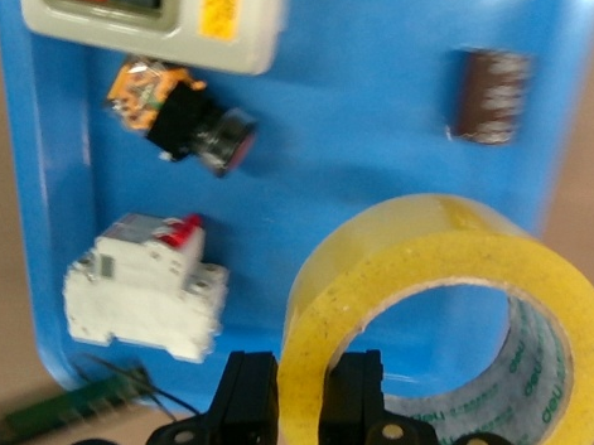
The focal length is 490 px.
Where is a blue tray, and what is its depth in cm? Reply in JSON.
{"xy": [352, 102], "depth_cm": 25.4}
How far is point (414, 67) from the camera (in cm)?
24.6
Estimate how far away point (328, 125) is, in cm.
25.9
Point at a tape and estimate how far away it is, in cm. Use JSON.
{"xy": [546, 392], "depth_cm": 14.9}
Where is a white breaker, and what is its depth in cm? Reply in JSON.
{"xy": [143, 290], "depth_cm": 25.9}
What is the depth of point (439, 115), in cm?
25.4
